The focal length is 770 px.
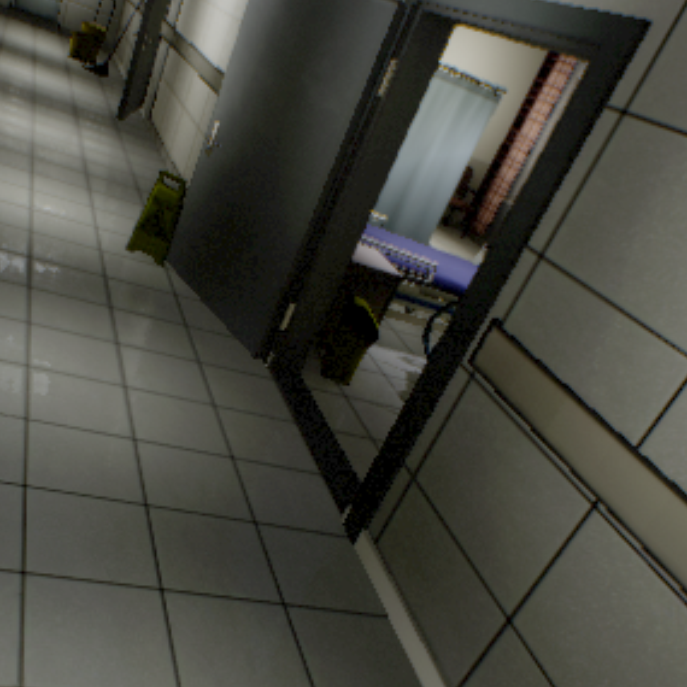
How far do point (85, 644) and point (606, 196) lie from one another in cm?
221

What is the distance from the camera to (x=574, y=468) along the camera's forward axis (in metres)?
2.45

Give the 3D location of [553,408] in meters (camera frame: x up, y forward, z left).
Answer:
(-0.23, 2.60, -0.65)

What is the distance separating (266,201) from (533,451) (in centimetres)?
279

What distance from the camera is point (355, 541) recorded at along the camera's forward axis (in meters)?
3.45

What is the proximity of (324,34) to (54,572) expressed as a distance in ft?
11.2

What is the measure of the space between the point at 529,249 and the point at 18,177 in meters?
4.83

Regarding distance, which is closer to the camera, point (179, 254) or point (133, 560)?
point (133, 560)

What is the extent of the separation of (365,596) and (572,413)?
1196mm

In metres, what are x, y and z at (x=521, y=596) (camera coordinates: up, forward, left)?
(-0.84, 2.54, -0.57)

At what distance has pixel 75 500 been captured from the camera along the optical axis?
9.48ft

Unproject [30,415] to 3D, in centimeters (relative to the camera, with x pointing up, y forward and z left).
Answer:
(-33, 329, 141)

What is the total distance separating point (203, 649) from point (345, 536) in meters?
1.15

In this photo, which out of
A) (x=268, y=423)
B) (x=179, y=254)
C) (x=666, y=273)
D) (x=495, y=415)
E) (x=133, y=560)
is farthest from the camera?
(x=179, y=254)

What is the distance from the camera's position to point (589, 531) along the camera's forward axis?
7.86 feet

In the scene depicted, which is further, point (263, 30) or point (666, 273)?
point (263, 30)

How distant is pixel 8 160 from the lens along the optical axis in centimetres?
665

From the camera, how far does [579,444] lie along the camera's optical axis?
2.46m

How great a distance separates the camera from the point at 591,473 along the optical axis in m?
2.39

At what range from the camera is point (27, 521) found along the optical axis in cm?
265

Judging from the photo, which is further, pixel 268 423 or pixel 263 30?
pixel 263 30

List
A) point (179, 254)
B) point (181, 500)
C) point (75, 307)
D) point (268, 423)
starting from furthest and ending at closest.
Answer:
point (179, 254) > point (75, 307) > point (268, 423) > point (181, 500)

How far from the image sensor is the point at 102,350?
13.7 feet
